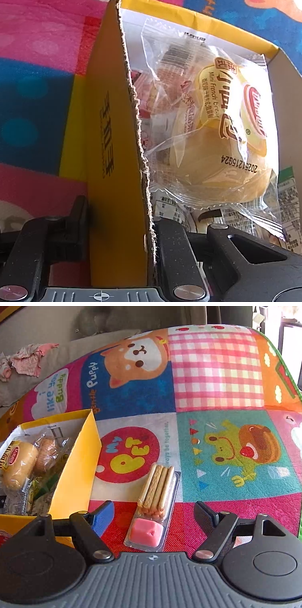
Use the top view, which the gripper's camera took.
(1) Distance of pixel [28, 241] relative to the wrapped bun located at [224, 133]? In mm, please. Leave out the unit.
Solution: 88
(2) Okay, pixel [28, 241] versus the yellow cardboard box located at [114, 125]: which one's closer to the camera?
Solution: pixel [28, 241]
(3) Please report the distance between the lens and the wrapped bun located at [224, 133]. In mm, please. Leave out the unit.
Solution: 126
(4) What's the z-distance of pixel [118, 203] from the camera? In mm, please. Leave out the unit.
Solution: 108
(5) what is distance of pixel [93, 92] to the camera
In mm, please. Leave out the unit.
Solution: 182
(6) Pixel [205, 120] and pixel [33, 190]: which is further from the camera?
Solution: pixel [33, 190]
